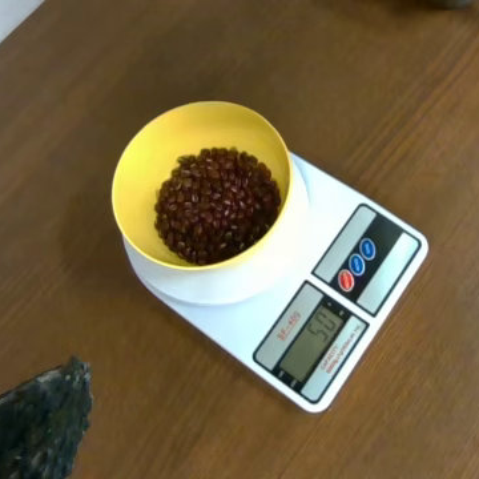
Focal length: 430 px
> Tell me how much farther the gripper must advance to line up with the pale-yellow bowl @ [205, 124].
approx. 25 cm
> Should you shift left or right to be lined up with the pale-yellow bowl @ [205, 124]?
left
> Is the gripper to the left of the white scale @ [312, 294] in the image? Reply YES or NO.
YES
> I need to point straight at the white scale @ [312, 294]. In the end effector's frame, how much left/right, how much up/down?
right: 1 cm and down: 10 cm
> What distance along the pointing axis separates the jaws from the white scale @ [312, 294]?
approx. 19 cm
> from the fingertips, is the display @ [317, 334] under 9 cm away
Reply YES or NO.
NO
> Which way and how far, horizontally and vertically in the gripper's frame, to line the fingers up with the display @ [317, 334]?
right: 2 cm and down: 12 cm
